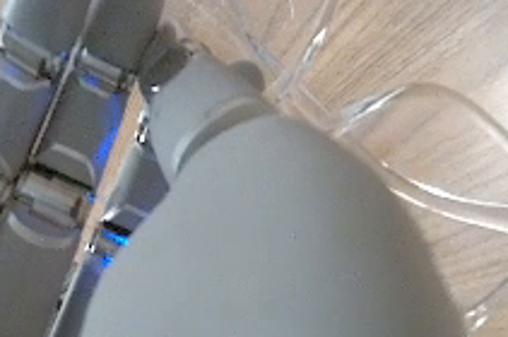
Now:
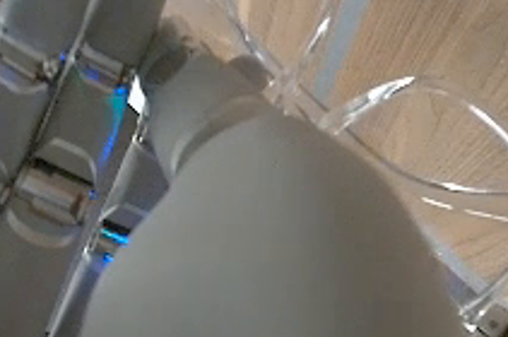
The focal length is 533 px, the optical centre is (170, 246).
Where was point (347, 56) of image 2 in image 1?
hidden
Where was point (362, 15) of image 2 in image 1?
hidden
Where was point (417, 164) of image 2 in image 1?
hidden
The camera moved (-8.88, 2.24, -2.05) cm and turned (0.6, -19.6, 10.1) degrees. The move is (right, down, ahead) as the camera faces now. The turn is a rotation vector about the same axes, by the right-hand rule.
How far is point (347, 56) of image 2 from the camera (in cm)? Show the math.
Match in image 1: hidden, so can't triangulate
Estimated depth ≈ 43.1 cm
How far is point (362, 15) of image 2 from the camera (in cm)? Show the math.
Match in image 1: hidden, so can't triangulate
Estimated depth ≈ 38.9 cm
